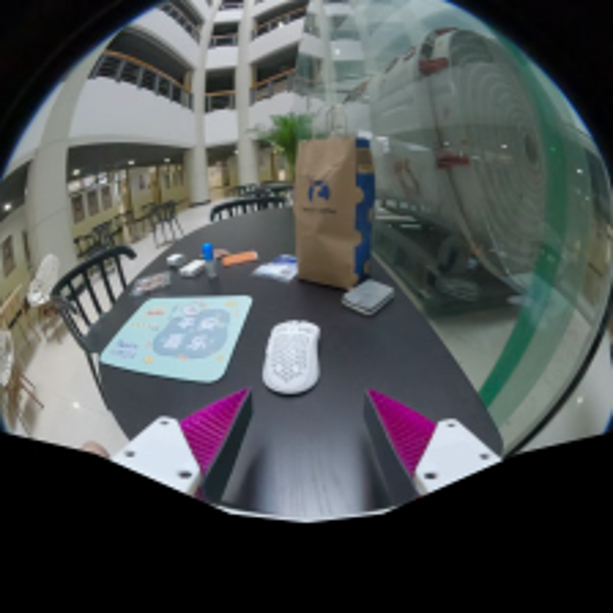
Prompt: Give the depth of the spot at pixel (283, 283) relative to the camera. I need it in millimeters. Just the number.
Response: 515

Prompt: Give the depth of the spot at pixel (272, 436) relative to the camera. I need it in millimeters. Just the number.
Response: 214

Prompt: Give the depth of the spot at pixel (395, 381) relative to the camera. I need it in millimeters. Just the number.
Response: 268

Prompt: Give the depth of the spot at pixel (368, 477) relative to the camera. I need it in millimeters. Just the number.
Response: 169

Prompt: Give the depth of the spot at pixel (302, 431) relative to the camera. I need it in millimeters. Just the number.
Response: 220

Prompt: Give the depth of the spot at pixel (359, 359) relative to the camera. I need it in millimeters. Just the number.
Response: 308

